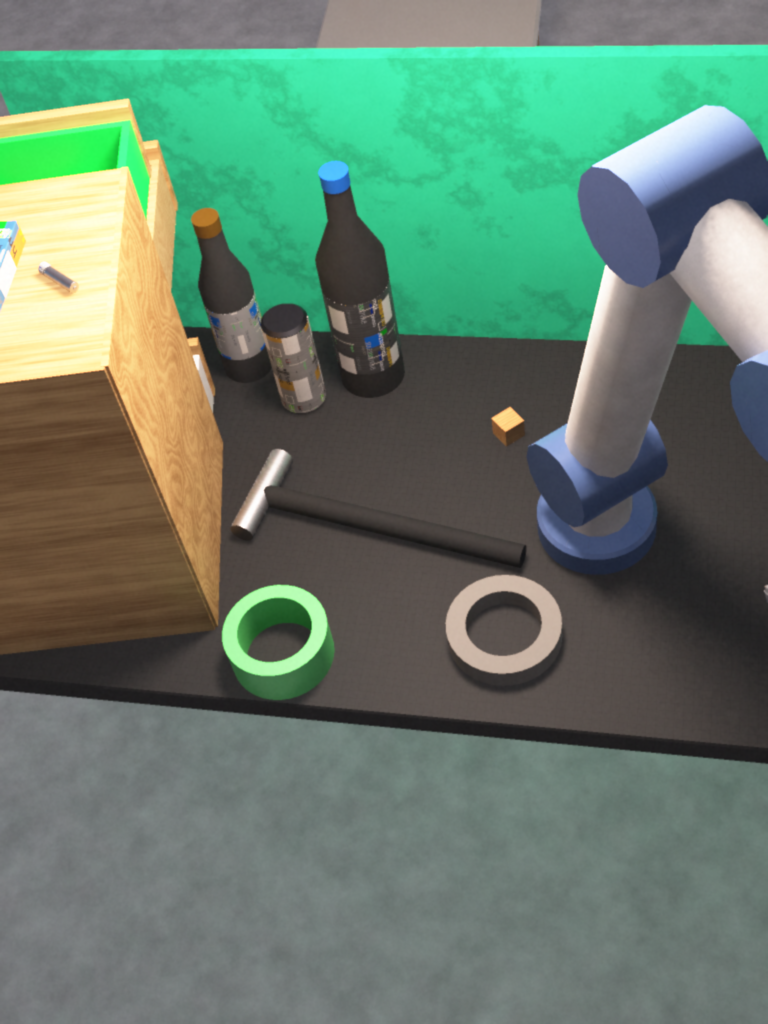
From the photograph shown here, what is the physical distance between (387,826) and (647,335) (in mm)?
1287

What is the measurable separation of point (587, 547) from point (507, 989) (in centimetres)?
91.0

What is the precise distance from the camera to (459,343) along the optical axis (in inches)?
63.42

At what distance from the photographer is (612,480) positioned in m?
1.291

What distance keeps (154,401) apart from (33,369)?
0.159 metres

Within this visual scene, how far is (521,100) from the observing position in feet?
5.253

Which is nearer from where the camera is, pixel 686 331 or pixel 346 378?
pixel 346 378

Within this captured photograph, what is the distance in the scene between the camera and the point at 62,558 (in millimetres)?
1294

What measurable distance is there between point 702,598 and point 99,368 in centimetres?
64.2

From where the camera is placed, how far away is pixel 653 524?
137.9cm

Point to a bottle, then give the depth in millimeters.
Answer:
[229,302], 1512 millimeters

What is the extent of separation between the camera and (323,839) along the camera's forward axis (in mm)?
2167

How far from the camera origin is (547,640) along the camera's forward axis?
132.2 centimetres

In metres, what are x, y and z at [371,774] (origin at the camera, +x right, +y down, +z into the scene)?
(-0.021, 0.432, 2.225)

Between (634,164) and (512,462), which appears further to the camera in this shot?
(512,462)

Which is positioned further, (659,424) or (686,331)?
(686,331)

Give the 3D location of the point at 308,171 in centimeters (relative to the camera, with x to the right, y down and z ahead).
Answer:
(-9.7, -44.0, 174.4)

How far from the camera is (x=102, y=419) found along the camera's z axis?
1141 mm
